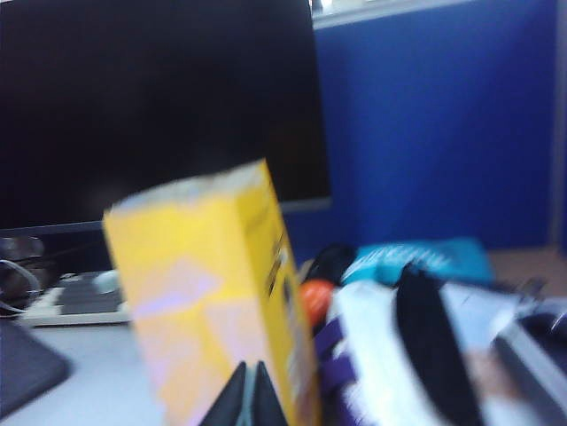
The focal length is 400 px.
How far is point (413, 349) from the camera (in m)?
0.432
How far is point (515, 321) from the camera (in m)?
0.381
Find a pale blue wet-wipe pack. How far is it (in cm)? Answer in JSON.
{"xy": [457, 257], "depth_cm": 65.0}
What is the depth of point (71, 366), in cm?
60.3
